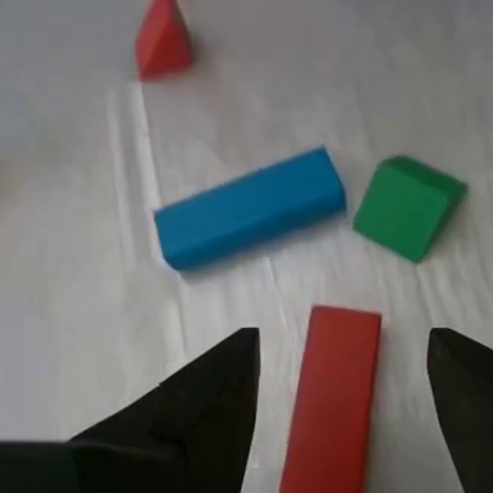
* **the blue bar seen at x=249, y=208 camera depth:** 19cm
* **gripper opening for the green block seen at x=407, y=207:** 3cm
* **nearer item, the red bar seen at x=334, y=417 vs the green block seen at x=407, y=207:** the red bar
